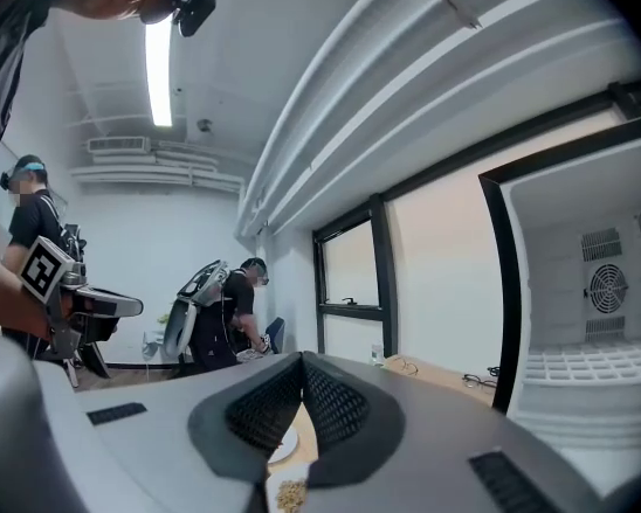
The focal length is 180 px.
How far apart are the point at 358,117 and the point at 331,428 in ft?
3.933

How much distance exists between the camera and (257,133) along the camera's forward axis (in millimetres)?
1989

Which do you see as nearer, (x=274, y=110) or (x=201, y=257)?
(x=274, y=110)

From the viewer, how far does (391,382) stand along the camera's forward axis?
2.62 inches

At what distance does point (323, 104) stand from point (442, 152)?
0.707 meters

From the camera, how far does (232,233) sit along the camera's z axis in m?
2.436

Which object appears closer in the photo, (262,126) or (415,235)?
(415,235)

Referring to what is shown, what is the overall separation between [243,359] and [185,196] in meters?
2.350

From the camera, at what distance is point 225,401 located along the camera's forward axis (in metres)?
0.049

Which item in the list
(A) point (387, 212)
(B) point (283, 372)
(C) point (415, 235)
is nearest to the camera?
(B) point (283, 372)

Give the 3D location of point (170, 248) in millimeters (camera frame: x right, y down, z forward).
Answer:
(-2002, -134, 1904)

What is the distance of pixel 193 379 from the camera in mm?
58

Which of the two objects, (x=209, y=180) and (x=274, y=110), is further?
(x=209, y=180)

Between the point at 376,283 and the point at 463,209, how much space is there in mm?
773

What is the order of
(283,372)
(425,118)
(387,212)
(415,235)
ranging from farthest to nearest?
(387,212), (415,235), (425,118), (283,372)

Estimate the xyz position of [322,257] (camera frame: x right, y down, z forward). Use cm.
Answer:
(2.0, 1.3, 197.1)

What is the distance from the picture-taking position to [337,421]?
0.217 feet

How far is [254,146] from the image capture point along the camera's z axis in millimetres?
2200

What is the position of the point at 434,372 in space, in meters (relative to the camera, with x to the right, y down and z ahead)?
(0.451, 0.439, 0.550)

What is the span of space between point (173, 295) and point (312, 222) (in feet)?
6.571

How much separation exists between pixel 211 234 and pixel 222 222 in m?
0.251

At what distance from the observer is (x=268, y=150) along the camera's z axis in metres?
1.029

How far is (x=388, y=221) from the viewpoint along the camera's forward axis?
1280mm
